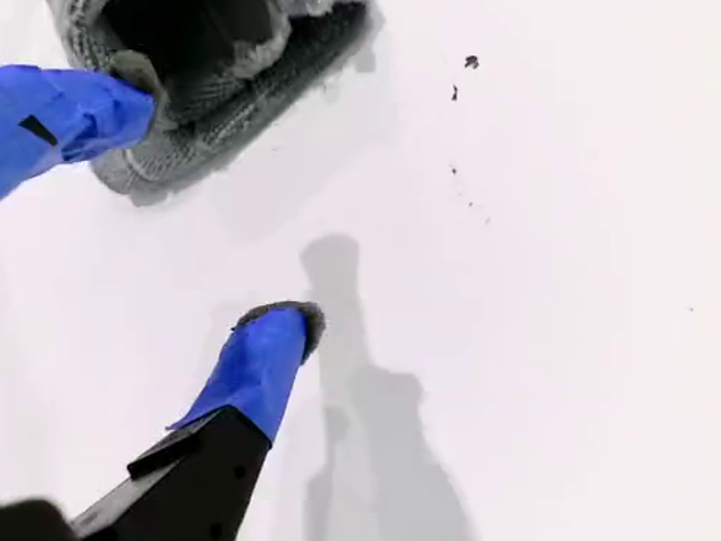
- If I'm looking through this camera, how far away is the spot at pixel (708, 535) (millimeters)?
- Maybe 131 mm.
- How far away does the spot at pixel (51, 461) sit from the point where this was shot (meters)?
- Roughly 0.237 m.
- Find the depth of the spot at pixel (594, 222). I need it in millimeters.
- The spot at pixel (594, 222) sits about 147 mm away.
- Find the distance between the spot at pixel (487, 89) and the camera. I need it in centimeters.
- I'd say 16.5 cm.
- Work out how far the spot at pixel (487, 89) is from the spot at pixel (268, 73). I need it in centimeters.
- Close to 6.7 cm.
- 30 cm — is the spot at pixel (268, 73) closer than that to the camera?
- Yes.
